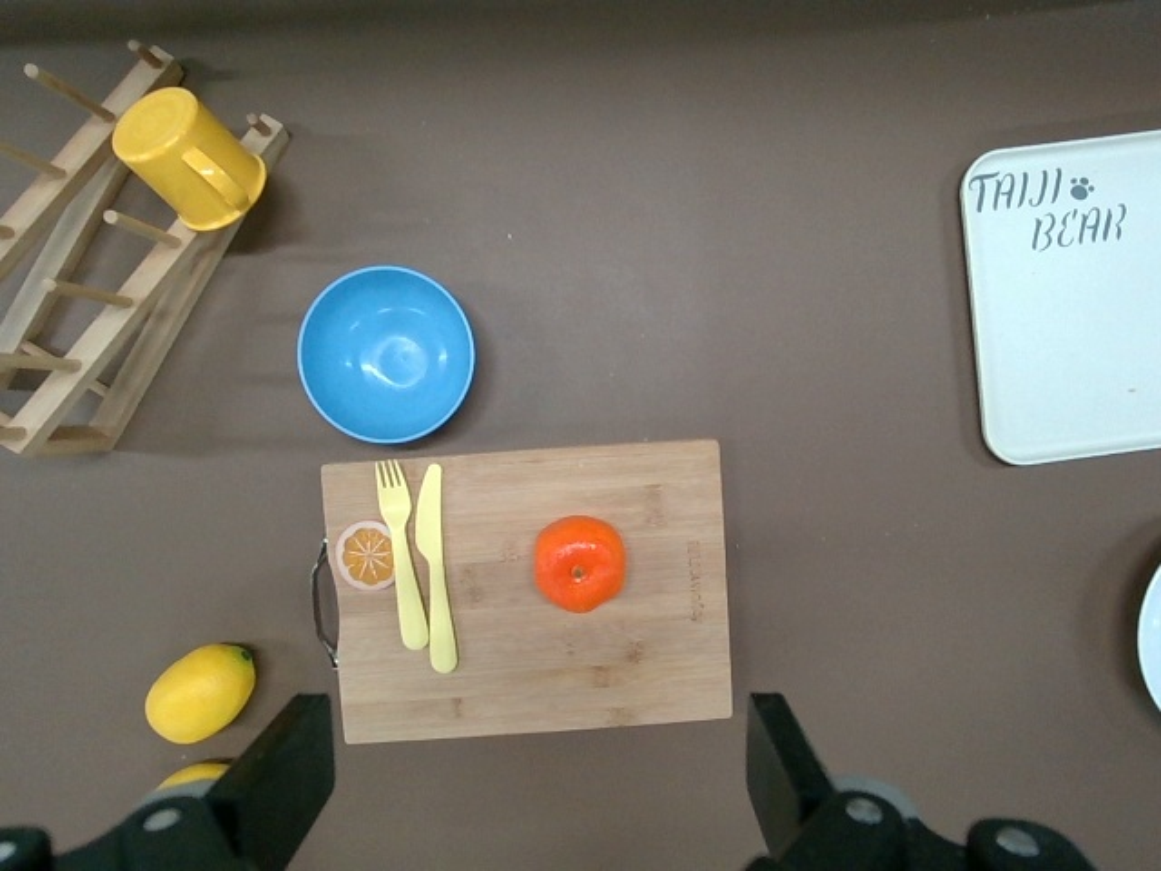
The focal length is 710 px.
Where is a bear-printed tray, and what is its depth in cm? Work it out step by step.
Location: (1073, 309)
Endpoints: (1057, 141), (1086, 457)
Size in pixels = √((1086 − 1057)² + (457 − 141)²) = 317 px
Real size ≈ 27.0 cm
Distance = focal length × real size ÷ size in pixels = 710 × 27.0 ÷ 317 = 60.5 cm
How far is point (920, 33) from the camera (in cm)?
58.5
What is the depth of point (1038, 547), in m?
0.606
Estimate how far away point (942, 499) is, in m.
0.603
